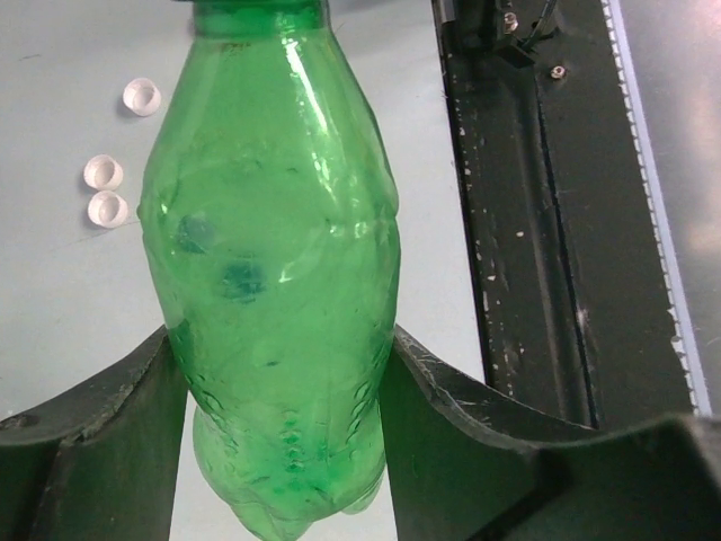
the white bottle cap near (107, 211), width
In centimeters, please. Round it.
About 4 cm
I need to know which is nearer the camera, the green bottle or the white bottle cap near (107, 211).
The green bottle
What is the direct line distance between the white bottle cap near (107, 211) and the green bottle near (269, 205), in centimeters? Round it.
About 38 cm
